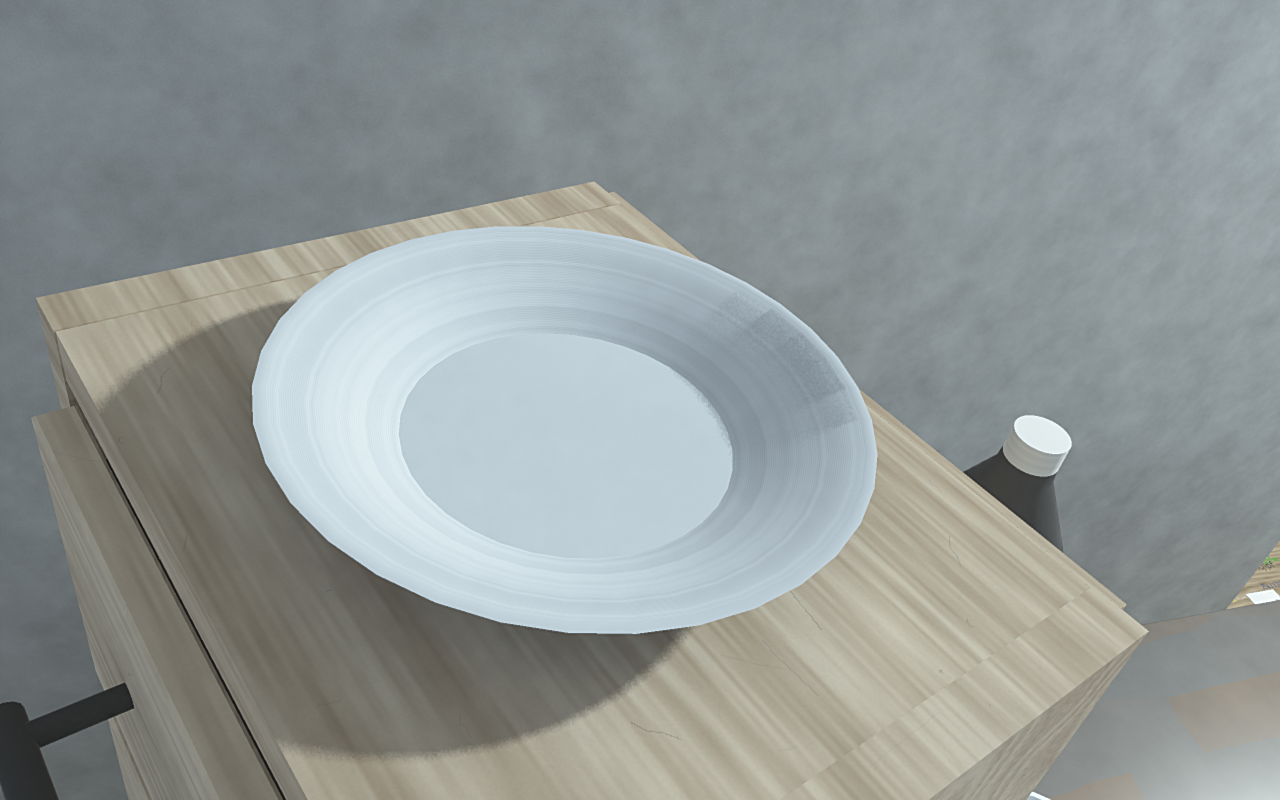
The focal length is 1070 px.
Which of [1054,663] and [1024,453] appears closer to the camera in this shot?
[1054,663]

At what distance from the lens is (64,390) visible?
31.6cm

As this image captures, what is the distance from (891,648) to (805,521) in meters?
0.04

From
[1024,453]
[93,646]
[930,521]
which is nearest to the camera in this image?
[930,521]

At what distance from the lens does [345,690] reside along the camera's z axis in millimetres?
227

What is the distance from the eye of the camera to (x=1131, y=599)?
1.46 m

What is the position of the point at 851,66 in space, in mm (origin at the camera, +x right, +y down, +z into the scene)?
(154, -243, 778)

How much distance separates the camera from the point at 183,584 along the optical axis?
250 millimetres

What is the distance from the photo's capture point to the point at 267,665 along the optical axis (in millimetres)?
228

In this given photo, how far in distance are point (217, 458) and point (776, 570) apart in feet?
0.47

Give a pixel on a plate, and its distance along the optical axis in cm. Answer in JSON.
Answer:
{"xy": [564, 429], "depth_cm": 29.7}

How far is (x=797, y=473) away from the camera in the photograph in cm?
28.6

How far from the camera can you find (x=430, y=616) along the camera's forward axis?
0.804ft

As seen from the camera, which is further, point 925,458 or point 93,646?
point 93,646

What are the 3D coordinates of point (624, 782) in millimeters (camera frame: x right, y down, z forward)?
(-3, 79, 221)

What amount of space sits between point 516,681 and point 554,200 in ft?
0.71

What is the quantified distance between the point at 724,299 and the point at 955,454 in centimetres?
84.9

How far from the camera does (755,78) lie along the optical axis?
0.76 metres
